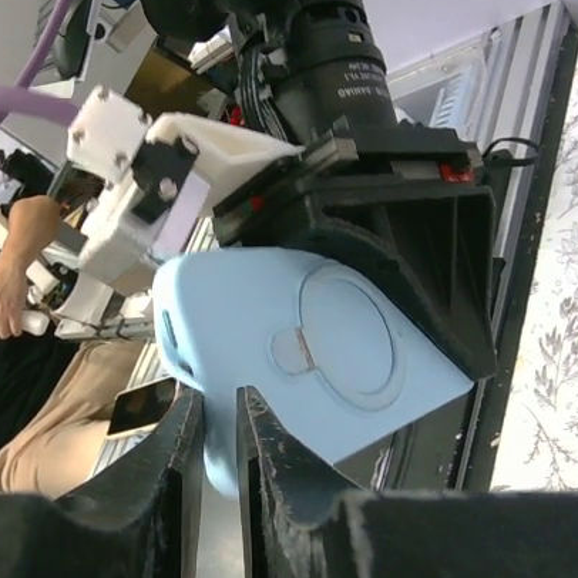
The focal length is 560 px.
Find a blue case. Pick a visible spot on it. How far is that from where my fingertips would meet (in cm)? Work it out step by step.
Where the fingertips would meet: at (218, 399), depth ≈ 14.9 cm
Blue case: at (286, 323), depth ≈ 19.2 cm
Ahead = object depth - fingertip depth = 19.2 - 14.9 = 4.3 cm
Right of the fingertips ≈ 2.3 cm
Down from the fingertips ≈ -2.0 cm
Total distance = sqrt(ahead^2 + right^2 + down^2) = sqrt(4.3^2 + 2.3^2 + (-2.0)^2) = 5.3 cm
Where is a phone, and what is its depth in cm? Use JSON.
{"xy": [141, 406], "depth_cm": 84.0}
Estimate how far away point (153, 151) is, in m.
0.157
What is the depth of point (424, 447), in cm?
48.3
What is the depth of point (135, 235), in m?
0.168
